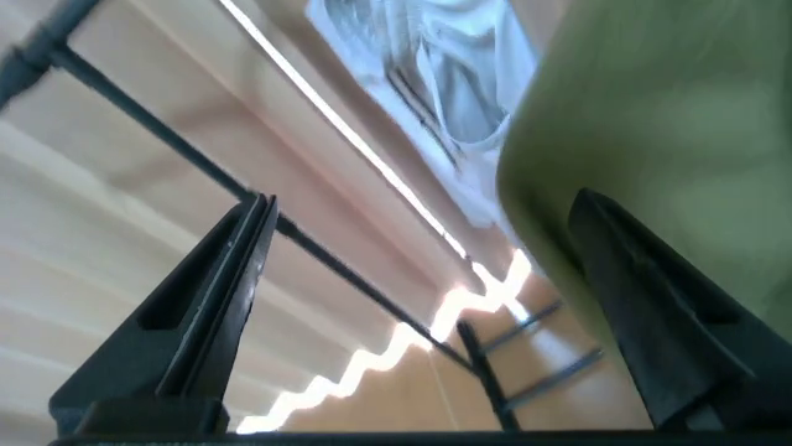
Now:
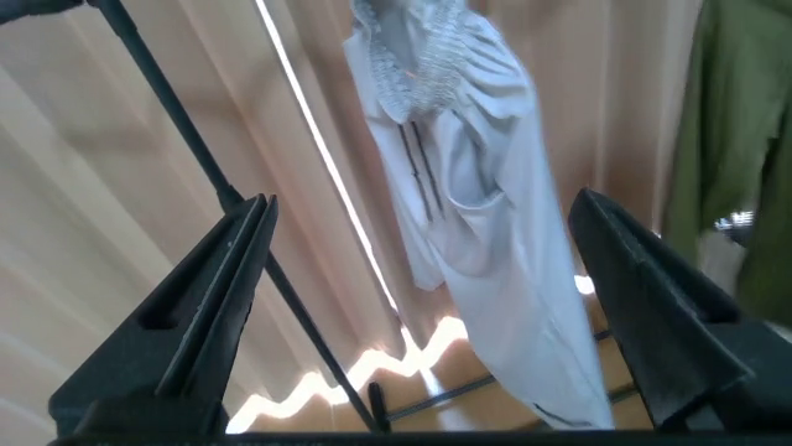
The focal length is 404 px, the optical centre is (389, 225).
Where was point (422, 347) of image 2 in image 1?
[502, 279]
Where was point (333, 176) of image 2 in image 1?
[355, 142]
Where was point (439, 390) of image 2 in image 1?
[527, 317]
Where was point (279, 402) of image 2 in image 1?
[380, 354]
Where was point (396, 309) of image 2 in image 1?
[462, 251]
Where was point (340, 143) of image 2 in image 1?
[349, 107]
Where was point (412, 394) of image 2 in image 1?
[502, 326]
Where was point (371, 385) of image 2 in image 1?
[460, 326]
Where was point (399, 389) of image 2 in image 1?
[488, 324]
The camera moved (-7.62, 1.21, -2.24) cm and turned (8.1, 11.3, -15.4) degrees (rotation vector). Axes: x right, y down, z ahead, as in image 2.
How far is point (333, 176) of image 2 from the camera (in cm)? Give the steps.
Match in image 1: (355, 142)
Lens distortion: small
With the camera's turn undone = (355, 142) rotated by (-8.1, -11.3, 15.4) degrees = (291, 181)
Shift in x = 291 − 333 = -42 px
Pixels from centre = 291 − 389 = -98 px
Depth = (focal length × move right − pixels from centre × move ahead) / shift = (404 × (-7.62) − (-98) × (-2.24)) / (-42) = (-3078.48 − 219.52) / (-42) = -3298 / (-42) = 78.5 cm
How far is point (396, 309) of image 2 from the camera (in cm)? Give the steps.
Match in image 1: (462, 251)
Lens distortion: small
With the camera's turn undone = (462, 251) rotated by (-8.1, -11.3, 15.4) degrees = (366, 316)
Shift in x = 366 − 396 = -30 px
Pixels from centre = 366 − 389 = -23 px
Depth = (focal length × move right − pixels from centre × move ahead) / shift = (404 × (-7.62) − (-23) × (-2.24)) / (-30) = (-3078.48 − 51.52) / (-30) = -3130 / (-30) = 104.3 cm
